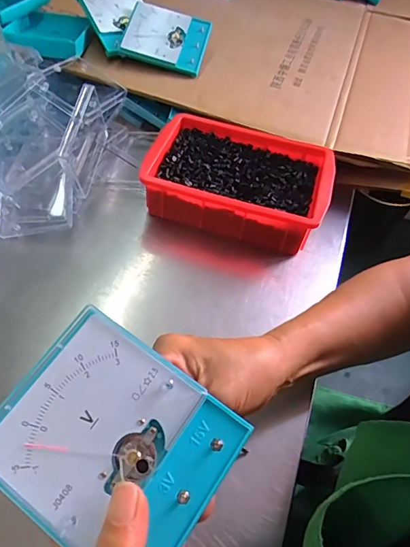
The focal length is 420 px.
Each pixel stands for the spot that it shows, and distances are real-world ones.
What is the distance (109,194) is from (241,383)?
331 mm

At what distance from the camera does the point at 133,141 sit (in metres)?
0.569

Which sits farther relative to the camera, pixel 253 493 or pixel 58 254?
pixel 58 254

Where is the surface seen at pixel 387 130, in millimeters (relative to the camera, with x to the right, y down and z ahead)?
(229, -180, 533)

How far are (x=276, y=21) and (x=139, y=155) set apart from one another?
0.378 meters

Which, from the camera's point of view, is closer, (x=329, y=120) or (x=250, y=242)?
(x=250, y=242)

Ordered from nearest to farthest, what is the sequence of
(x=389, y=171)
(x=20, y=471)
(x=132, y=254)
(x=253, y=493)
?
(x=20, y=471) < (x=253, y=493) < (x=132, y=254) < (x=389, y=171)

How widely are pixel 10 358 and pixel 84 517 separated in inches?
8.33

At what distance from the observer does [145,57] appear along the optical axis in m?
0.548

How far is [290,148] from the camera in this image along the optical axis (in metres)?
0.505

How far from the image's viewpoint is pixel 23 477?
207mm

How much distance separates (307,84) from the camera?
1.949 feet

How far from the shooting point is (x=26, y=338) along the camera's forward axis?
0.386 m

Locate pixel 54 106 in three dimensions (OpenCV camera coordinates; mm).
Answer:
(-178, -197, 475)

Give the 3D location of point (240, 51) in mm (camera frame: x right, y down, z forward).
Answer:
(52, -333, 617)

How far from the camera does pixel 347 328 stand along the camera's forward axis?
1.094ft

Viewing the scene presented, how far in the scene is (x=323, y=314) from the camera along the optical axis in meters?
0.340

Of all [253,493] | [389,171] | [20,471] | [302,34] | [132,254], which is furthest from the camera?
[302,34]

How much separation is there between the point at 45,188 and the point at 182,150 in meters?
0.169

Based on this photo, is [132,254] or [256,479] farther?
[132,254]

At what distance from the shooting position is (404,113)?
577mm

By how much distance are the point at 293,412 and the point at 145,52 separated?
48.2cm

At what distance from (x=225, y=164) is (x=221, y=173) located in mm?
15
